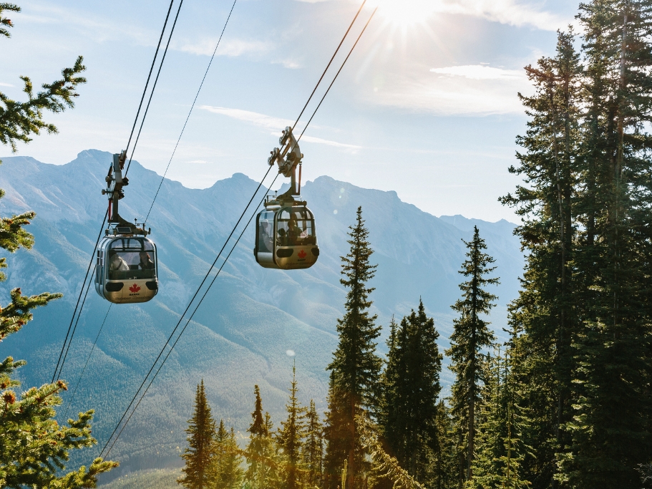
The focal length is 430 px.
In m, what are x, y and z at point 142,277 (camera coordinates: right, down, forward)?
(-6.46, 1.16, 14.77)

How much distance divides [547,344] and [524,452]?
649 cm

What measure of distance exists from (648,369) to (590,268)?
5.82m

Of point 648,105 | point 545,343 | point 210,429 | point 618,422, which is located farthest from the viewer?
point 210,429

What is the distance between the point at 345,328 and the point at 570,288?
1352cm

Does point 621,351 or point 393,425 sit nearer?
point 621,351

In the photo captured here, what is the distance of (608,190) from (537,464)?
16.3 meters

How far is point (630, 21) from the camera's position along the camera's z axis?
23.2m

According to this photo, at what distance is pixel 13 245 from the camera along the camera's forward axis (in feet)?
28.5

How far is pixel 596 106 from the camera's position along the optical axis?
987 inches

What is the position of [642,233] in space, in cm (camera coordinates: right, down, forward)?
(1603, -58, 2218)

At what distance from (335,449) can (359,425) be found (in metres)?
6.16

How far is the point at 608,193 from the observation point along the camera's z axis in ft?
70.7

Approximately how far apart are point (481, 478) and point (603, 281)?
11816 millimetres

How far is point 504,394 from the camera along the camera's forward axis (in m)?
27.8

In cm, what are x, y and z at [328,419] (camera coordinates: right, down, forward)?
(15, 1124, 2743)

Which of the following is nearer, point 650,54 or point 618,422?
point 618,422

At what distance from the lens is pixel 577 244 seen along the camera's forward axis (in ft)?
86.7

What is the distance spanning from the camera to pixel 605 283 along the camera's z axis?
71.4 feet

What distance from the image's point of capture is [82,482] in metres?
8.45

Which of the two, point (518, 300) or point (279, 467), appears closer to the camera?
point (279, 467)

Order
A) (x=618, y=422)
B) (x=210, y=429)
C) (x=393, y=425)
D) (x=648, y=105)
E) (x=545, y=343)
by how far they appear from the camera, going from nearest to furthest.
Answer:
(x=618, y=422), (x=648, y=105), (x=545, y=343), (x=393, y=425), (x=210, y=429)

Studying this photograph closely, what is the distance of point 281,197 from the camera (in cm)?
1384
